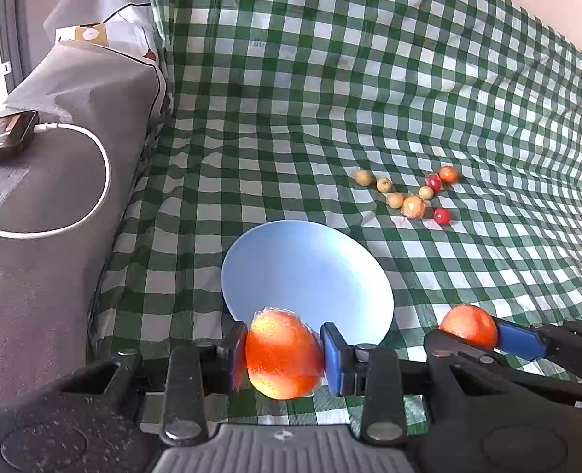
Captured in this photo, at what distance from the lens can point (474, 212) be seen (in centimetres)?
57.4

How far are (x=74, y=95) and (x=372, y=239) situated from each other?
422mm

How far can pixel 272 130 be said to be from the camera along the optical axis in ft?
1.988

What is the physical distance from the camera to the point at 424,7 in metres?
0.548

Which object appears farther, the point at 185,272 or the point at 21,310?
the point at 185,272

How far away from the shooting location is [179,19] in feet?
1.663

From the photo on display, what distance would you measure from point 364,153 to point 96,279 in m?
0.503

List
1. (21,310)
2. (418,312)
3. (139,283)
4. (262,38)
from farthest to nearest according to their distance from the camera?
(262,38) → (418,312) → (139,283) → (21,310)

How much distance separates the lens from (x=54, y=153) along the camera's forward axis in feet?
0.790

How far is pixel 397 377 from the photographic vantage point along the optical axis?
8.1 cm

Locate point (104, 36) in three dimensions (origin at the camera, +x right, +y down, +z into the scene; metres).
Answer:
(-0.314, -0.345, 0.448)

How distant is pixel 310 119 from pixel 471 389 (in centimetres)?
62.5

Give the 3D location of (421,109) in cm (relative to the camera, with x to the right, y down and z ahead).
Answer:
(28.3, -27.6, 66.9)

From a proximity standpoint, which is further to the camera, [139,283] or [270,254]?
[270,254]

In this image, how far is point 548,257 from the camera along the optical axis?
53.9 centimetres

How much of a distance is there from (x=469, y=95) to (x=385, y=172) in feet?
1.055

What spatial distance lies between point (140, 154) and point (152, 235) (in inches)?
6.19

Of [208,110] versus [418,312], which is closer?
[418,312]

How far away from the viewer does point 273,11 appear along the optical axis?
0.526 meters

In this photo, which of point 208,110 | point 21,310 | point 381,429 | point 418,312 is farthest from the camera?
point 208,110

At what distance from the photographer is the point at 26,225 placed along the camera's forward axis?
19.7 centimetres

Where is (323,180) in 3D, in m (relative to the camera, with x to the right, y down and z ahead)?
(0.051, -0.089, 0.537)

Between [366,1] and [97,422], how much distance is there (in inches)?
28.11
